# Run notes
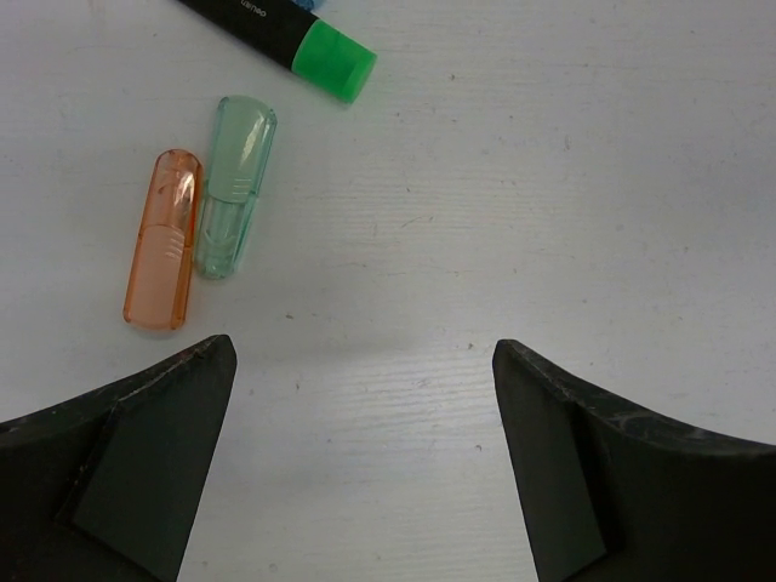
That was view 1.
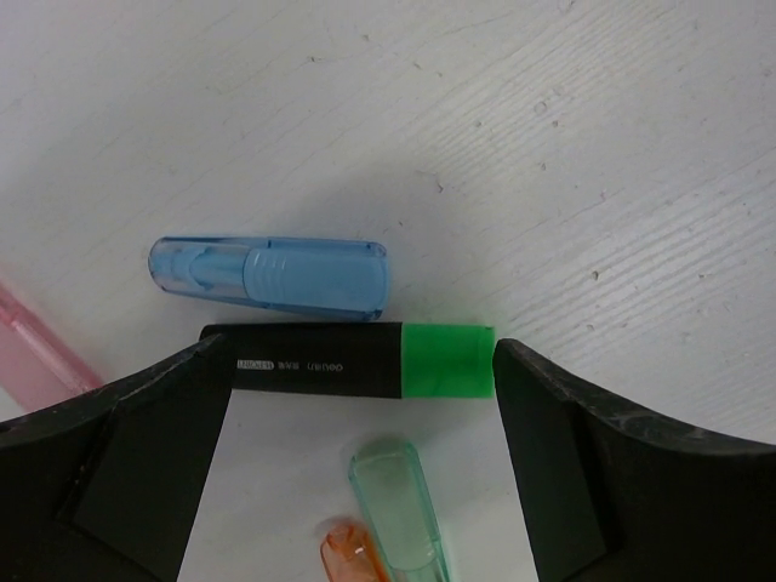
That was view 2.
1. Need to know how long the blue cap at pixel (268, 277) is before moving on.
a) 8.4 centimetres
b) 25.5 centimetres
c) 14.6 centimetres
a) 8.4 centimetres
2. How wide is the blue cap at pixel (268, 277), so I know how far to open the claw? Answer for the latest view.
2.4 centimetres
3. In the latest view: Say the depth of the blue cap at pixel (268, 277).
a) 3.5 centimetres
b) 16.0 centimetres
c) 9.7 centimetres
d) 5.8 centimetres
b) 16.0 centimetres
